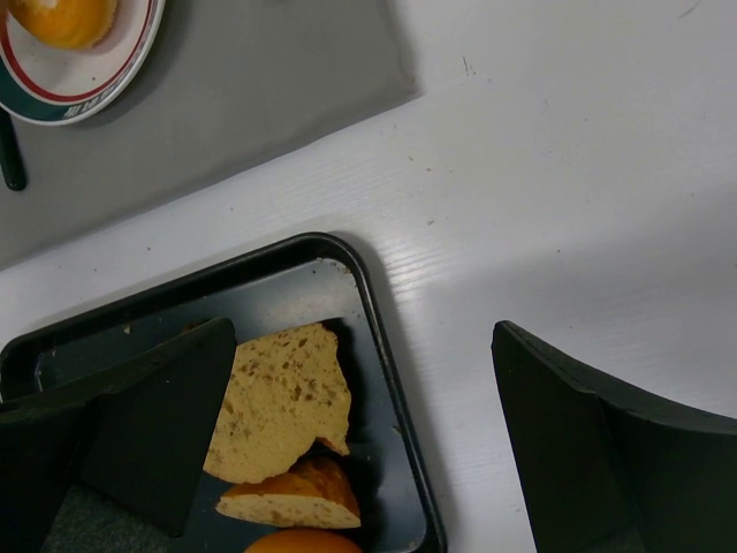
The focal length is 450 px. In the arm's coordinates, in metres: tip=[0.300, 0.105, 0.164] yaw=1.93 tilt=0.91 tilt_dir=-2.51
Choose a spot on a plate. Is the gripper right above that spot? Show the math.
Plate: pixel (50, 85)
Where the gripper would land: (445, 301)
Gap right in the picture ≈ -0.315 m
Gap up in the picture ≈ 0.168 m
Picture right, in the arm's axes = (cos(yaw), sin(yaw)) = (cos(1.93), sin(1.93)) = (-0.352, 0.936)
Picture up, in the arm's axes = (-sin(yaw), cos(yaw)) = (-0.936, -0.352)
Move = gap right * picture right + gap up * picture up = -0.315 * (-0.352, 0.936) + 0.168 * (-0.936, -0.352) = (-0.046, -0.354) m
Target = tip + move = (0.300, 0.105) + (-0.046, -0.354) = (0.254, -0.249) m
Distance to move = sqrt((-0.046)^2 + (-0.354)^2) = 0.357 m
Lined up (within 0.02 m)? 0.357 >= 0.02, so no
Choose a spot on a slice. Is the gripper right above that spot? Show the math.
Slice: pixel (311, 495)
Where the gripper would land: (445, 301)
Gap right in the picture ≈ -0.071 m
Gap up in the picture ≈ -0.115 m
Picture right, in the arm's axes = (cos(yaw), sin(yaw)) = (cos(1.93), sin(1.93)) = (-0.352, 0.936)
Picture up, in the arm's axes = (-sin(yaw), cos(yaw)) = (-0.936, -0.352)
Move = gap right * picture right + gap up * picture up = -0.071 * (-0.352, 0.936) + (-0.115) * (-0.936, -0.352) = (0.133, -0.026) m
Target = tip + move = (0.300, 0.105) + (0.133, -0.026) = (0.433, 0.079) m
Distance to move = sqrt(0.133^2 + (-0.026)^2) = 0.136 m
Lined up (within 0.02 m)? 0.136 >= 0.02, so no
